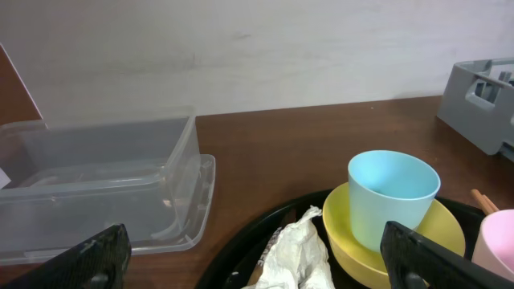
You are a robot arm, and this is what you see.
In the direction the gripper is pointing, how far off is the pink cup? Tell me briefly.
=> 6.0 centimeters or so.
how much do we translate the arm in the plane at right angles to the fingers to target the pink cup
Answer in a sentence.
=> The offset is 16.8 centimeters right and 7.9 centimeters down.
